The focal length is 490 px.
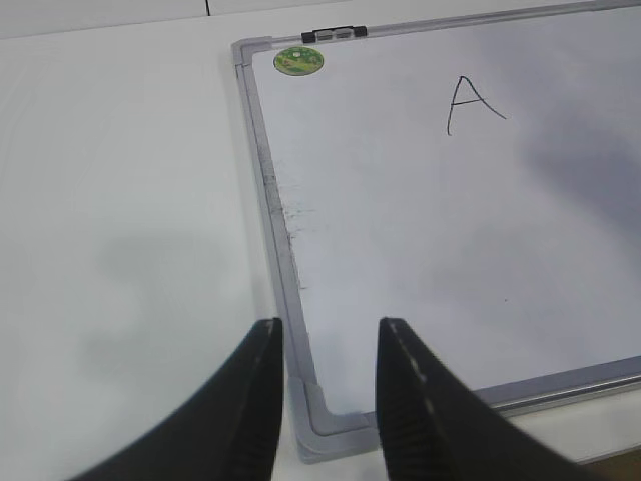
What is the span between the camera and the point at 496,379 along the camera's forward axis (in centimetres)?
30.9

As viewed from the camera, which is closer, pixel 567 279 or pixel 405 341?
pixel 405 341

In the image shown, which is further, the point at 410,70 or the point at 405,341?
the point at 410,70

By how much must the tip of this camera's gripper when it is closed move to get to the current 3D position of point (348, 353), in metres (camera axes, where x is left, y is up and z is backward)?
(-0.015, -0.049, -0.201)

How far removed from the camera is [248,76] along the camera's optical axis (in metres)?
0.515

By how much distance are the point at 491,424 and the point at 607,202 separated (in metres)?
0.392

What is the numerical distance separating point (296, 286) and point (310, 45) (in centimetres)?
31.3

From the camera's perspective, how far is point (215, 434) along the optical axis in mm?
71

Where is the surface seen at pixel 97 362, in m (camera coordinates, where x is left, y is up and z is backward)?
(0.145, -0.090, -0.323)

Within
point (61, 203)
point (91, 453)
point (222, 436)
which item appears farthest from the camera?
point (61, 203)

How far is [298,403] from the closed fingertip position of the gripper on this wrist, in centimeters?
19.4

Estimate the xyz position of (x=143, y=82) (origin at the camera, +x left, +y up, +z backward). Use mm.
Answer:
(183, 146, -514)

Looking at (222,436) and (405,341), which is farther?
(405,341)

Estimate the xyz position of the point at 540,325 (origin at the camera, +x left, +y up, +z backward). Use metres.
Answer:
(-0.148, -0.068, -0.333)

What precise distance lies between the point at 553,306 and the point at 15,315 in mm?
372

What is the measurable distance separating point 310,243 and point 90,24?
41.9 centimetres

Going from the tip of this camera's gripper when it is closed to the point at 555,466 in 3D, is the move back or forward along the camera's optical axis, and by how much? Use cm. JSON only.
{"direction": "back", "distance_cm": 5.7}

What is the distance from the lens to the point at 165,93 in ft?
1.650

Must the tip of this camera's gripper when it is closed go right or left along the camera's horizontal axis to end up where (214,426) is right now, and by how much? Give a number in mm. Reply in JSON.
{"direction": "left", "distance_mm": 18}

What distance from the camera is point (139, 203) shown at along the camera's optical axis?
0.410m

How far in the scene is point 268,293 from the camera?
1.167ft

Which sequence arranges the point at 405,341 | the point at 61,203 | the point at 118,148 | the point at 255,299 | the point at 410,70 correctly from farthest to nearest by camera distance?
the point at 410,70 → the point at 118,148 → the point at 61,203 → the point at 255,299 → the point at 405,341

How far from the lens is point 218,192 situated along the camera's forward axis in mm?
418

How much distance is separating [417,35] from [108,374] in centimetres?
46.7

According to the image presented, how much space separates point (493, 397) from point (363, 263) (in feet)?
0.407

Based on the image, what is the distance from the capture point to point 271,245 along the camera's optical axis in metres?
0.379

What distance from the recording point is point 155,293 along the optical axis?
35.6cm
